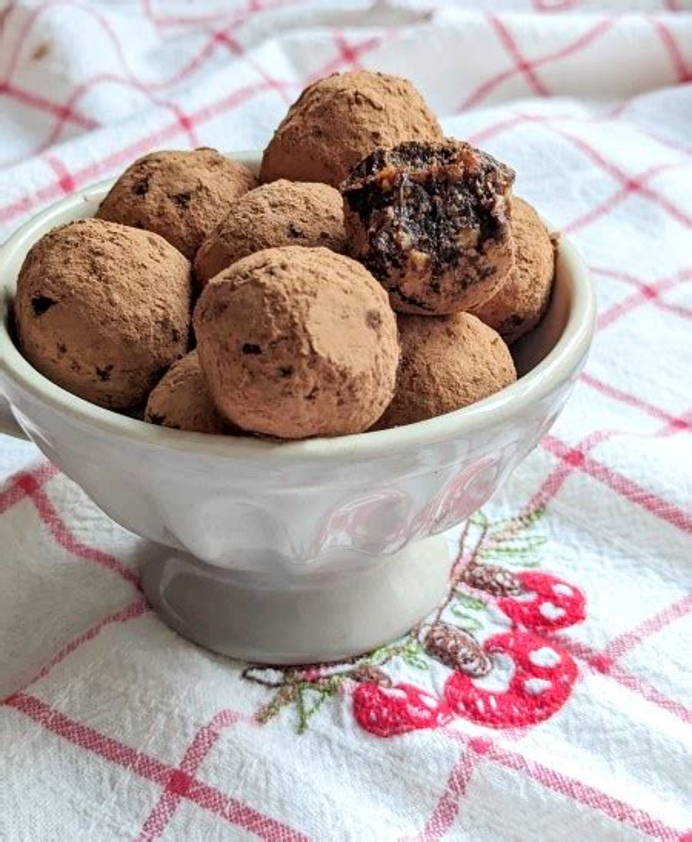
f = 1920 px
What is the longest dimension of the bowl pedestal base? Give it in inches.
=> It measures roughly 2.0 in.
